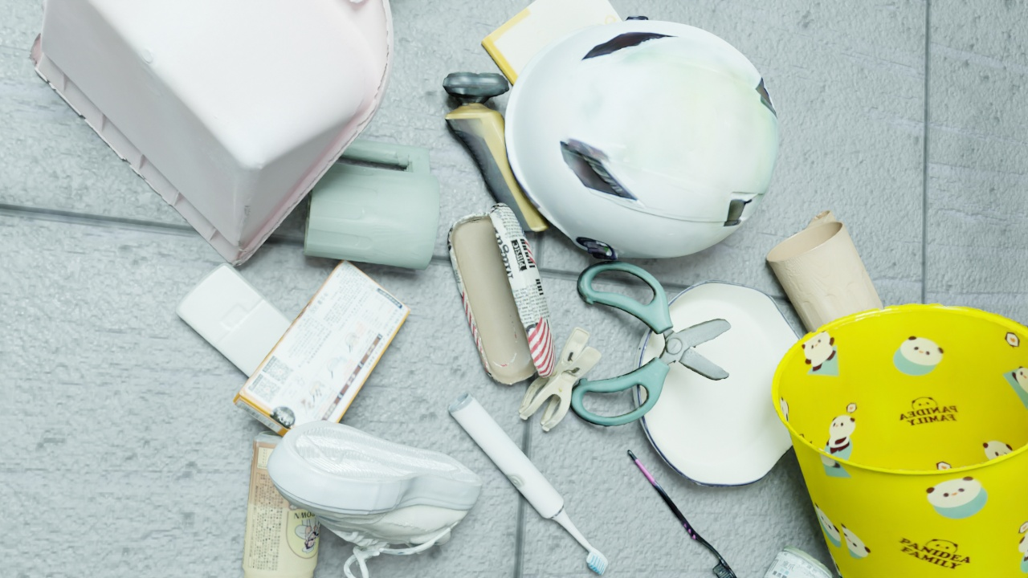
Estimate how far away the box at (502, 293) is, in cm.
66.4
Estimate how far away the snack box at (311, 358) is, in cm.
60.6
